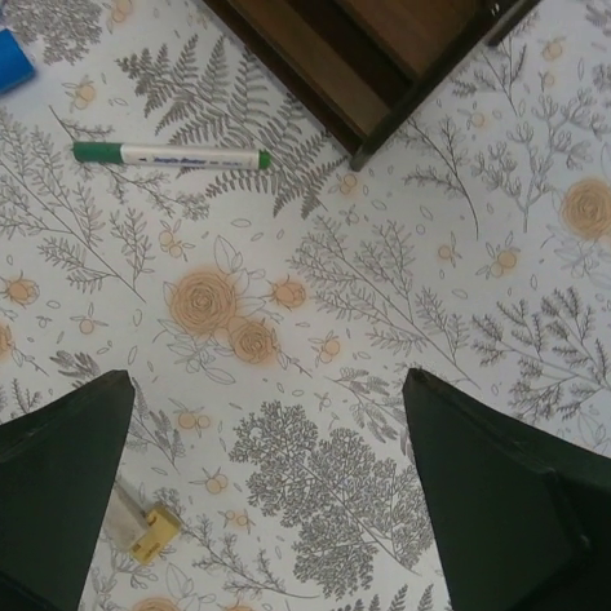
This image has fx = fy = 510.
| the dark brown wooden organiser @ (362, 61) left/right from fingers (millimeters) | right 51 |
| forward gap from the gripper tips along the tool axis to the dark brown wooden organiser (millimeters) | 208 |
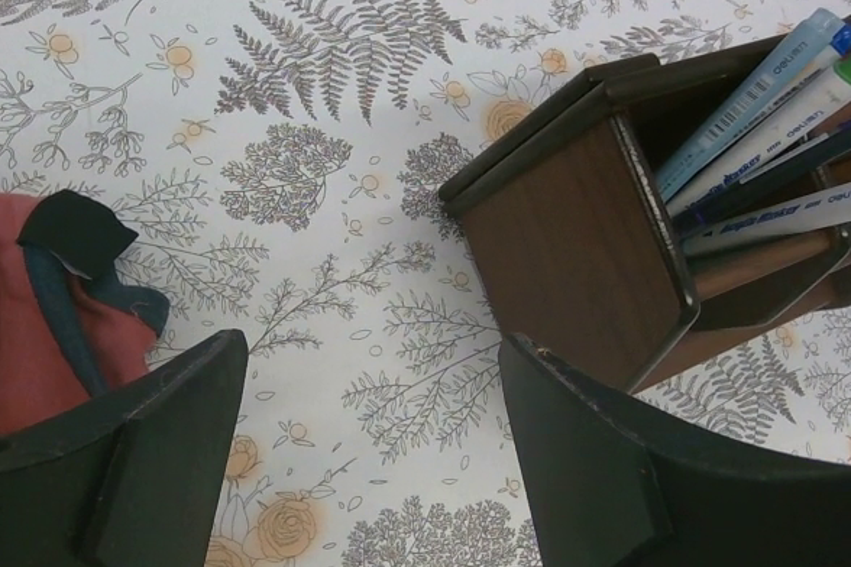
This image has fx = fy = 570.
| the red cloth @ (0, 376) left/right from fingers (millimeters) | left 152 |
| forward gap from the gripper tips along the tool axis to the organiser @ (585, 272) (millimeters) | 62 |
